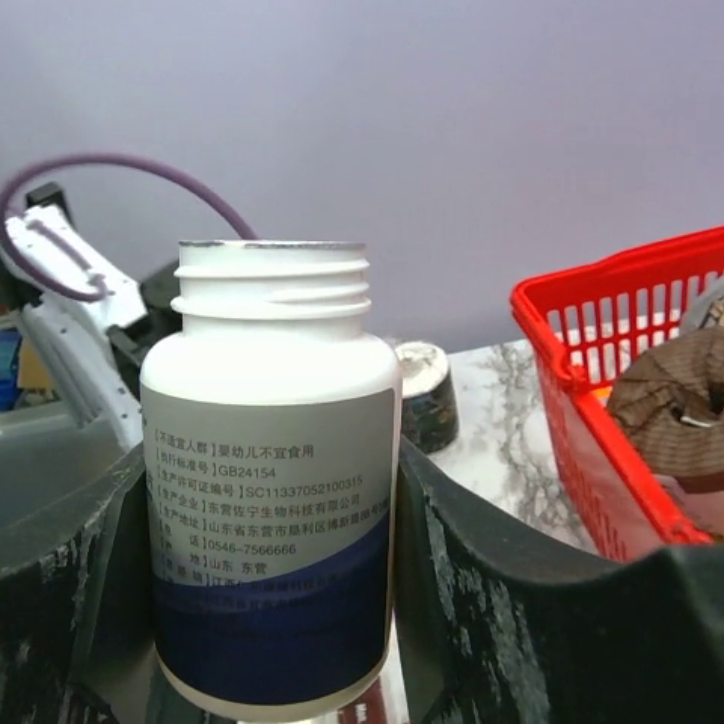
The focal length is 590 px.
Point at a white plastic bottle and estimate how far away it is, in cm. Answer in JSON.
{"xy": [270, 403], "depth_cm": 9.4}
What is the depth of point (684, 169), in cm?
75.7
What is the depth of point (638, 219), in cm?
79.7
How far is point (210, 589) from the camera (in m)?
0.10
